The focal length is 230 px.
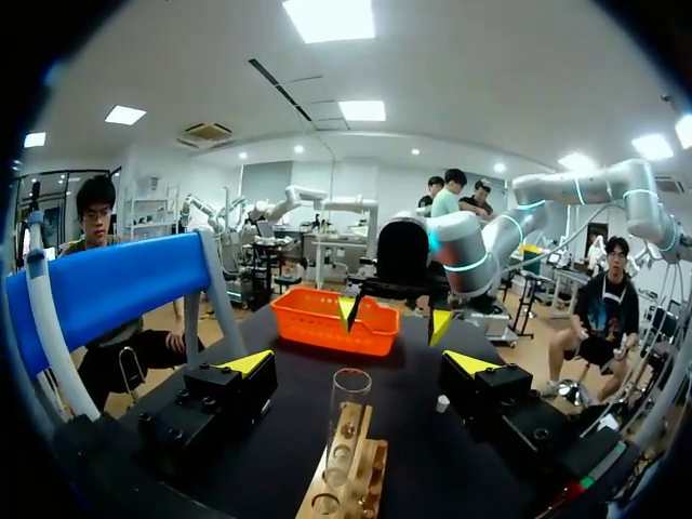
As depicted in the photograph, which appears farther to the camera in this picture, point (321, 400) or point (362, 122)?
point (362, 122)

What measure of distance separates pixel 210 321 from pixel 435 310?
94.06 inches

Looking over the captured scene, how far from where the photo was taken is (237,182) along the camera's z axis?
5.58 metres

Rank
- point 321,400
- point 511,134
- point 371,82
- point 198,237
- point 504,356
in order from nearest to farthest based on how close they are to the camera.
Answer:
point 198,237
point 321,400
point 504,356
point 371,82
point 511,134

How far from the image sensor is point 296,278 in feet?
8.03

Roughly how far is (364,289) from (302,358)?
25.0 cm

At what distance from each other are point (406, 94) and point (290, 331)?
2804mm

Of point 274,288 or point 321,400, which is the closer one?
point 321,400

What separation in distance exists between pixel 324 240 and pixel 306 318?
2520 mm

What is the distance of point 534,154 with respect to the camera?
2.69 metres

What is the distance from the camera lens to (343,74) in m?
1.73

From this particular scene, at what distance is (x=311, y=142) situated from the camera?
3.78 meters

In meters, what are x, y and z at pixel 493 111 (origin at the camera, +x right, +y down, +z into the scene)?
(1.700, -1.977, 1.962)

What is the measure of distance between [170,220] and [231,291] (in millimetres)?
2904

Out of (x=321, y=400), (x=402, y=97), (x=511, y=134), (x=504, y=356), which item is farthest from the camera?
(x=511, y=134)

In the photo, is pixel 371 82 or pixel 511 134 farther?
pixel 511 134

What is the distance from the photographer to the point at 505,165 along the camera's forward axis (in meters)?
3.53

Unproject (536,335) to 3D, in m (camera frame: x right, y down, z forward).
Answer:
(2.198, 0.796, 2.088)

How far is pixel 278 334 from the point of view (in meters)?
0.53

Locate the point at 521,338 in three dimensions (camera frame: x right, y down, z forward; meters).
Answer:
(1.872, 0.776, 2.036)

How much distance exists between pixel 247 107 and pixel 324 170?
292.7 cm

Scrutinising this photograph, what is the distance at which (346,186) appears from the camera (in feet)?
16.81

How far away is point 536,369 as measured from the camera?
1.46 metres
